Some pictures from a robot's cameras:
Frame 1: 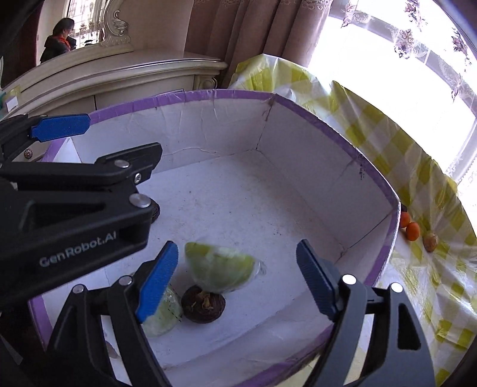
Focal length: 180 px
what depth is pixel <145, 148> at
around 93 millimeters
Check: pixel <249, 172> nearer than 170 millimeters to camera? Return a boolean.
false
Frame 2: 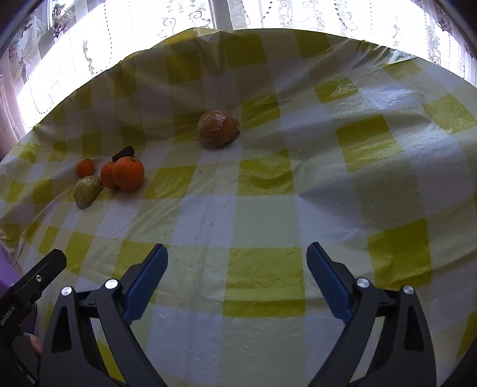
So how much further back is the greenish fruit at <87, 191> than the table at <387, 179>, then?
around 96 millimeters
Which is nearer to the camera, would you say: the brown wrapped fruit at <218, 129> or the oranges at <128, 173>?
the oranges
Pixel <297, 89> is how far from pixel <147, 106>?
around 239 millimeters
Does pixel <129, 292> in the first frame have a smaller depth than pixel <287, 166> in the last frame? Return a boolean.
true
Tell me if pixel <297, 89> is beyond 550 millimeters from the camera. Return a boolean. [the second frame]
false
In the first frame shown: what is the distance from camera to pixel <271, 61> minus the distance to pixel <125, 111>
around 73 millimeters
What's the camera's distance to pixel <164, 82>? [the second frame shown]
around 240 millimeters
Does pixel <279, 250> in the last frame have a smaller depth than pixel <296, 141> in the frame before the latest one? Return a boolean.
true
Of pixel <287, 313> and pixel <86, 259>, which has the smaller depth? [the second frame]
pixel <287, 313>
